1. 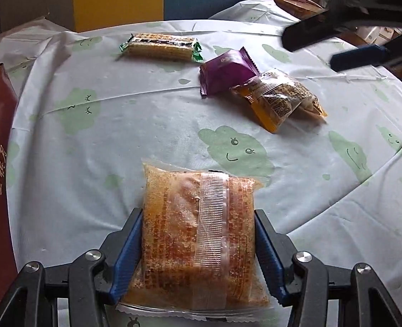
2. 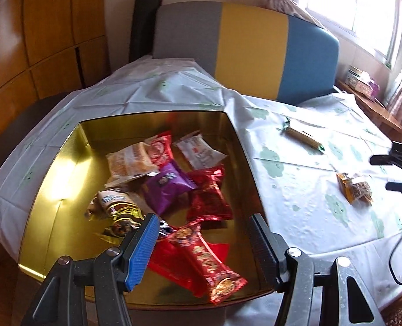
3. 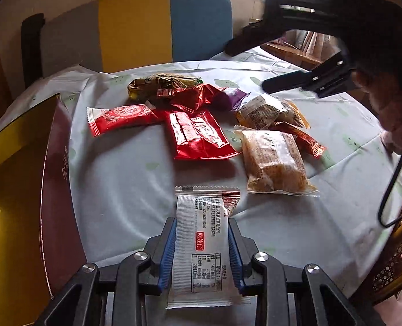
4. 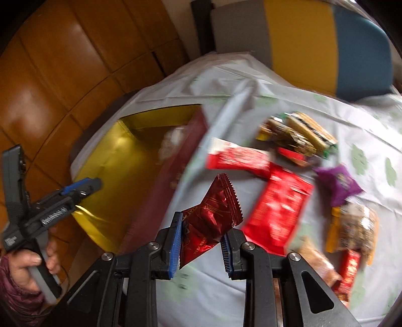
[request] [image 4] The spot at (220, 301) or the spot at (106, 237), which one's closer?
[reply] The spot at (220, 301).
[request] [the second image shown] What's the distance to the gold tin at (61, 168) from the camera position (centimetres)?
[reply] About 22.0 cm.
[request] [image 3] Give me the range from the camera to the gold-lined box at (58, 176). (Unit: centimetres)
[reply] About 10.6 cm.
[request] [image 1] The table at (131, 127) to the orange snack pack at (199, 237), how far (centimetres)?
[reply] About 11.1 cm.
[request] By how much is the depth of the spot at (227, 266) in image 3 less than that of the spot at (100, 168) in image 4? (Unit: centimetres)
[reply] 26.2 cm.
